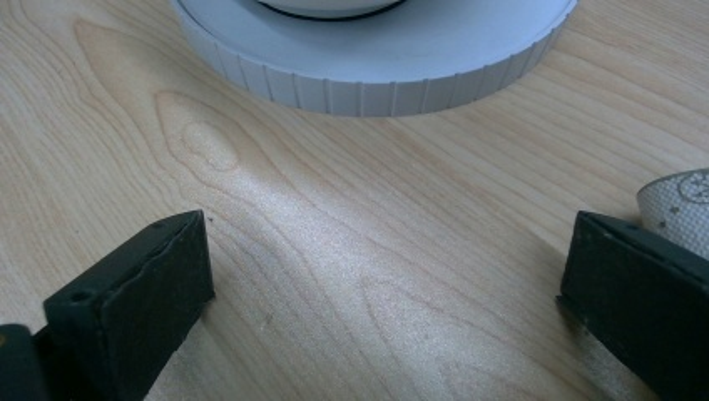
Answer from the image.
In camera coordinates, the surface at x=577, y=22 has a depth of 14.2 cm.
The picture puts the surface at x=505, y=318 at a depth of 9.2 cm.
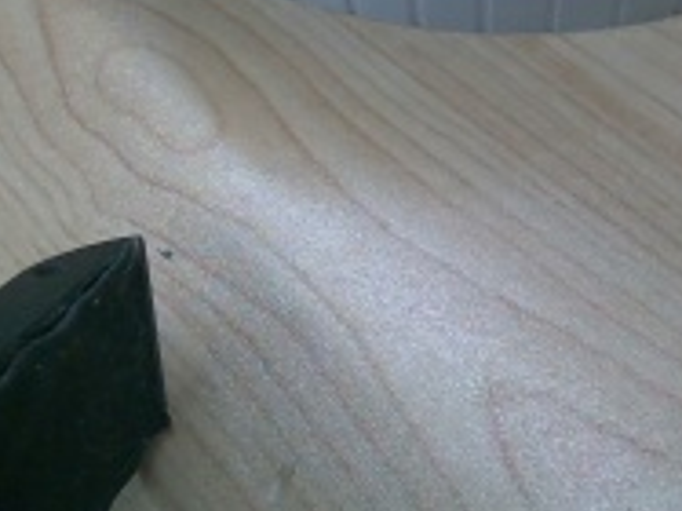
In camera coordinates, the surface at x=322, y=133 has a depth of 11.5 cm.
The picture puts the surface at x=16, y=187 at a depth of 11.8 cm.
